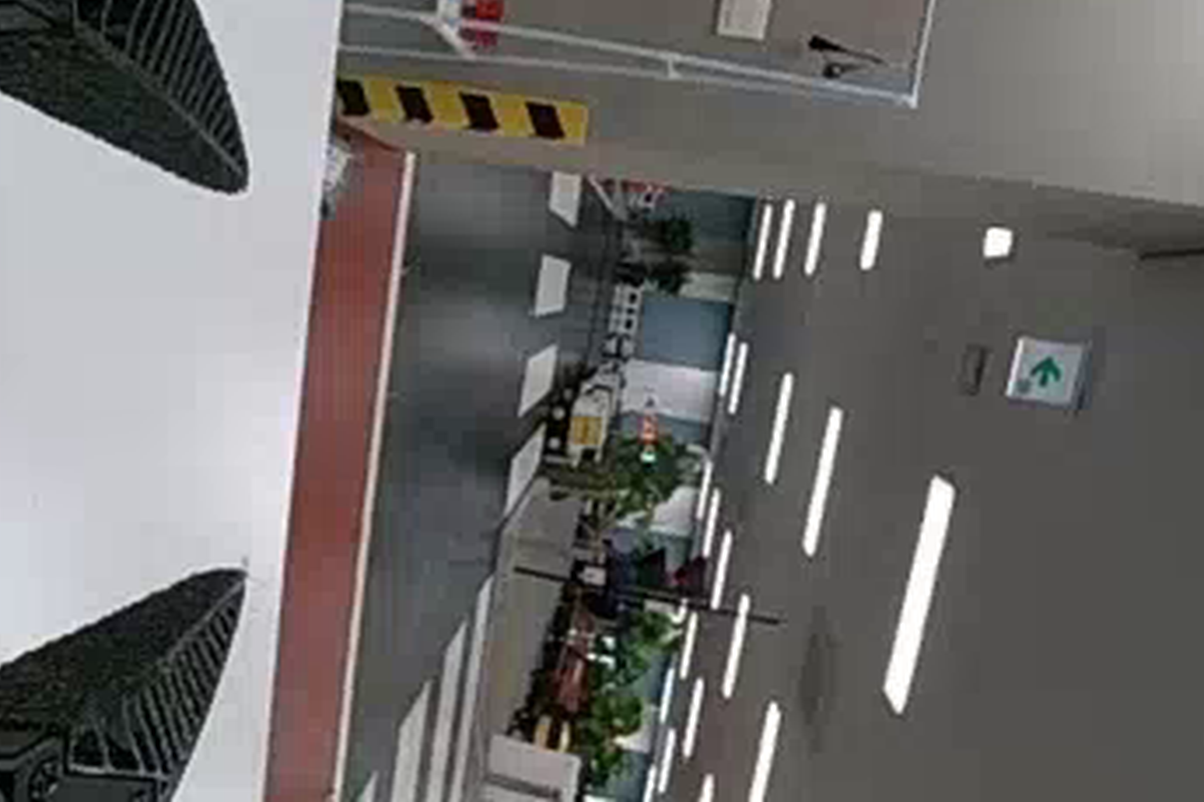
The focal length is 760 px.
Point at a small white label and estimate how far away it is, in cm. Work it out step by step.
Location: (1048, 365)
Edge pixels: (1043, 400), (1051, 344)
Span in the image = √((1051 - 1043)² + (400 - 344)²) = 57 px
True span ≈ 21.0 cm
Depth = focal length · true span / span in the image = 760 · 21.0 / 57 = 280.0 cm
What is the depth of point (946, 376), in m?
4.283
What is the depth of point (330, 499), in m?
2.866
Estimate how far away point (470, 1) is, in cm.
186.2
